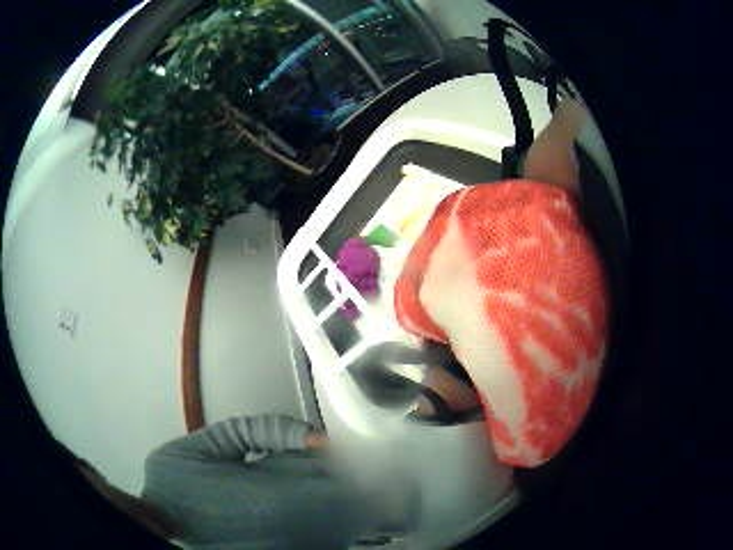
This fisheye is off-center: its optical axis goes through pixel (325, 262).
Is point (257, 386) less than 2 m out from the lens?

Yes

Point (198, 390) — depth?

Around 0.630 m.

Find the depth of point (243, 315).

About 1.115 m from the camera.

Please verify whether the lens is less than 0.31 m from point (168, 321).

No

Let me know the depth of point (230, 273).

It's roughly 1.241 m from the lens.

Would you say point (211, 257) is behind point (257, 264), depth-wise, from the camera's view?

No

